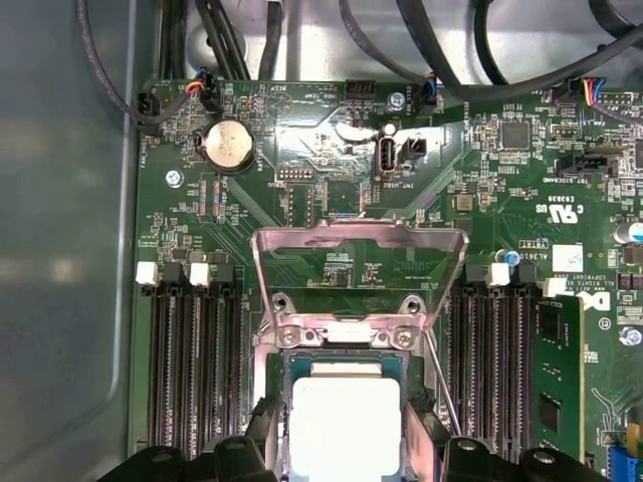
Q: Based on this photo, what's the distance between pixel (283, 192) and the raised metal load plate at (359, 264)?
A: 45 millimeters
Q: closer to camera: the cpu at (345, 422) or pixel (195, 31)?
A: The cpu at (345, 422)
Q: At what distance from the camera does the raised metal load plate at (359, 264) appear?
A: 171 millimeters
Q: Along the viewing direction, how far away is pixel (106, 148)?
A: 153 millimeters
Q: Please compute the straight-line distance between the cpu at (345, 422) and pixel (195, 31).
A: 191 millimeters
